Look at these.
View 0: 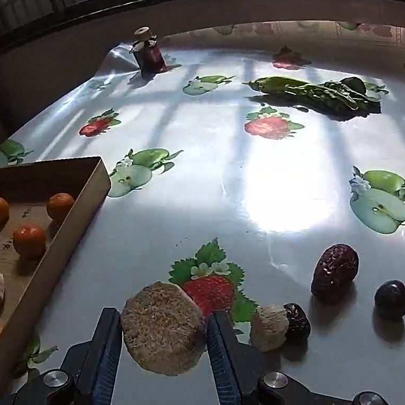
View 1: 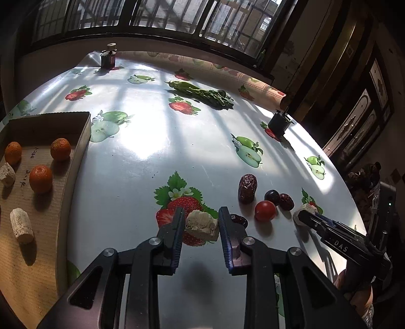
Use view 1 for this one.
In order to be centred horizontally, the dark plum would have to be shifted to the left.
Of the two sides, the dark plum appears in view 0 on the right.
